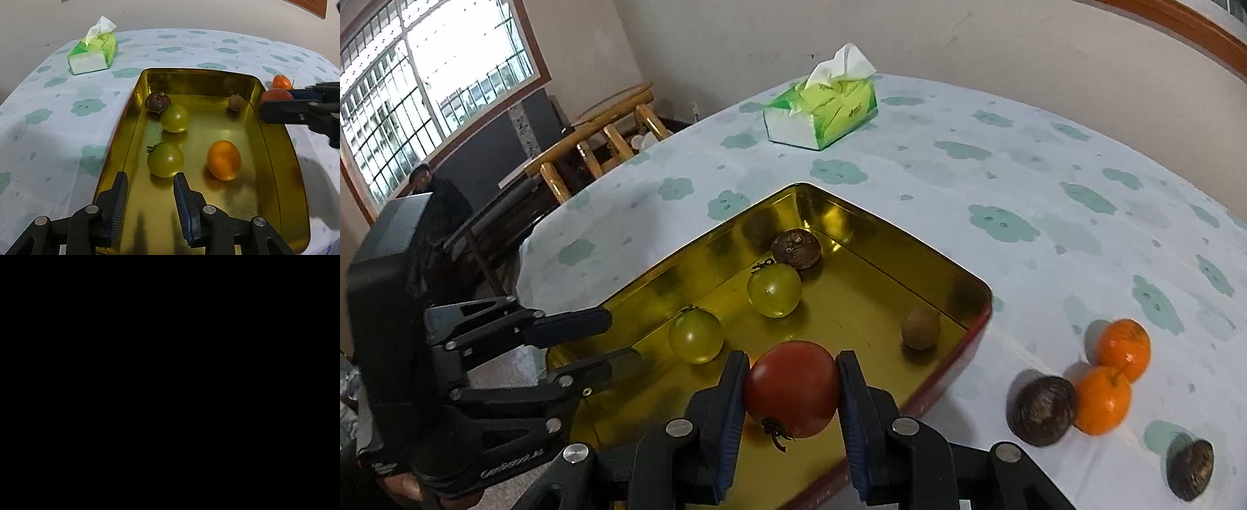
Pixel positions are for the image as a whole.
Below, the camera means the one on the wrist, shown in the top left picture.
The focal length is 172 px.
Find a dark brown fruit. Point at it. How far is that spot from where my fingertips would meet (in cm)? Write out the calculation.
Where the fingertips would meet: at (149, 177), depth ≈ 13.1 cm
Dark brown fruit: at (158, 103), depth ≈ 23.1 cm
Ahead = object depth - fingertip depth = 23.1 - 13.1 = 10.0 cm
Right of the fingertips ≈ 1.2 cm
Down from the fingertips ≈ -7.4 cm
Distance = sqrt(ahead^2 + right^2 + down^2) = sqrt(10.0^2 + 1.2^2 + (-7.4)^2) = 12.5 cm
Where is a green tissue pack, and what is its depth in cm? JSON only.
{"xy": [93, 55], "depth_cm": 33.4}
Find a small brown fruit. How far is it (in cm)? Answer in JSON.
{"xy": [235, 103], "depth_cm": 22.0}
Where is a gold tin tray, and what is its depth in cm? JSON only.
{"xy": [285, 166], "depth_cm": 13.3}
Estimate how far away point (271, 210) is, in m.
0.133
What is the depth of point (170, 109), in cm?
20.1
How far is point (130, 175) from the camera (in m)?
0.182
